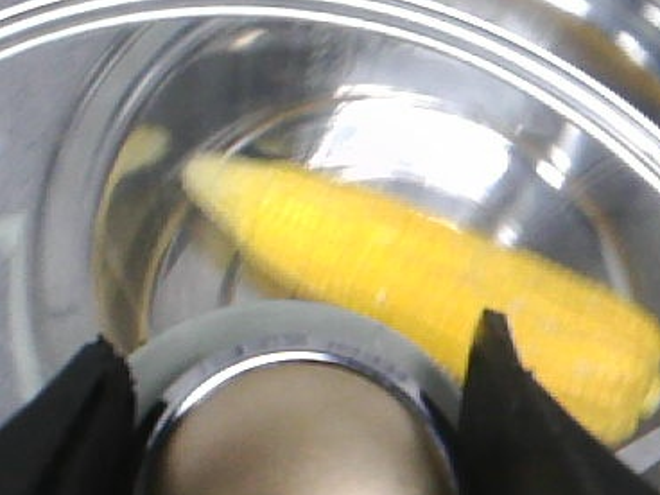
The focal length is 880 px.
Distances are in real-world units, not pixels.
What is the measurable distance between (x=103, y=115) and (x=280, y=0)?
0.373 ft

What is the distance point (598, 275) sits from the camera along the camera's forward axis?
1.157 feet

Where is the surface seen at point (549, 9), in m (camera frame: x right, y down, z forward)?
(0.079, -0.085, 0.315)

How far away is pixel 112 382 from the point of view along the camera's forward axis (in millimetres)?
107

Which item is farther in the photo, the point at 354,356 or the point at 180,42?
the point at 180,42

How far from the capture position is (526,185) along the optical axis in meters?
0.364

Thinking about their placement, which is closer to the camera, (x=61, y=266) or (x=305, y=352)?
(x=305, y=352)

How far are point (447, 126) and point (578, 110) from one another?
0.193 meters

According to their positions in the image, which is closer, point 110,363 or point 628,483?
point 628,483

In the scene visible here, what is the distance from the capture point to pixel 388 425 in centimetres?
10.6

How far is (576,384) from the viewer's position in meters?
0.291

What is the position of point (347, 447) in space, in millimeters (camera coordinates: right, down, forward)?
(2, 24, 105)

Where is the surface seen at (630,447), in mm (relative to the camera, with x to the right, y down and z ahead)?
(100, 67, 299)

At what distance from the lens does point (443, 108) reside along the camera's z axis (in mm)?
365

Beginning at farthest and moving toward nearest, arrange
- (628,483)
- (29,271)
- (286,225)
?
(286,225)
(29,271)
(628,483)

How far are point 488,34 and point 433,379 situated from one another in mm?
77

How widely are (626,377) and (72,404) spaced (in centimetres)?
23.3

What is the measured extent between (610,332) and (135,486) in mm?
224

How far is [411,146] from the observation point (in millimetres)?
366

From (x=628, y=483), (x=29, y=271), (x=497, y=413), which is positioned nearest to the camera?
(x=628, y=483)

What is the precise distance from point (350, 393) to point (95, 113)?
0.188 meters

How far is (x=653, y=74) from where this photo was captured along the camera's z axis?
307 mm

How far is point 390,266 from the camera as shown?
30.2cm
